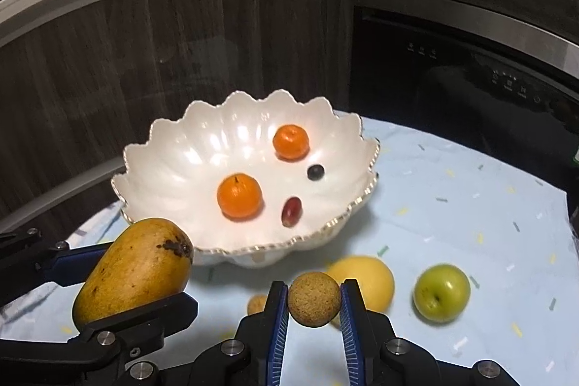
### Suppose I mirror this picture across its horizontal axis. Would the white scalloped bowl seen at (173, 175) then appear on the left or right?
left

### Does a leftward nudge carry the white scalloped bowl seen at (173, 175) away from the centre or toward the centre of the image?
away from the centre

